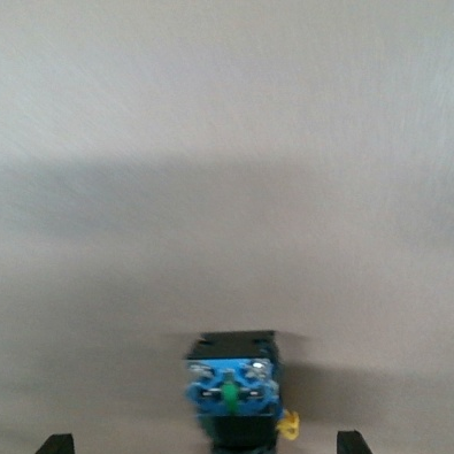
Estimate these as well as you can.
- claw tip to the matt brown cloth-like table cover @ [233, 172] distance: 10.3 cm
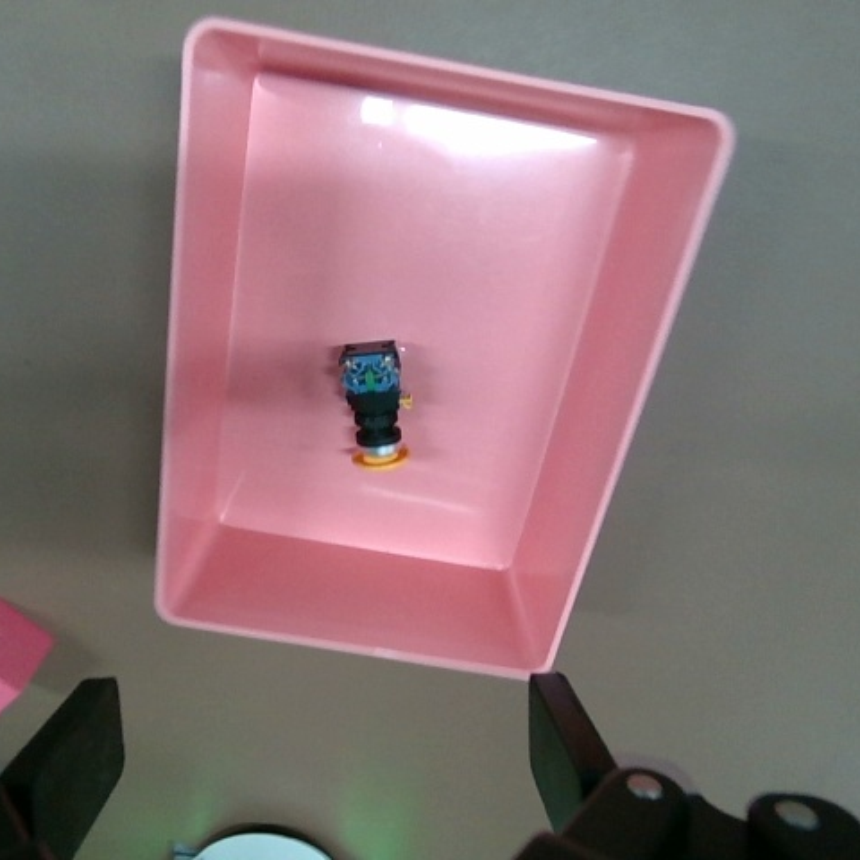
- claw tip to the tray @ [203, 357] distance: 27.2 cm
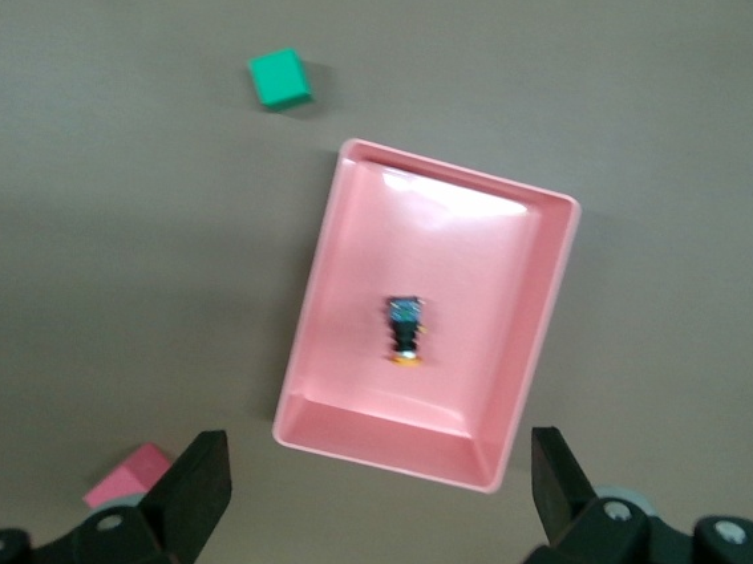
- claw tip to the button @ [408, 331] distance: 42.3 cm
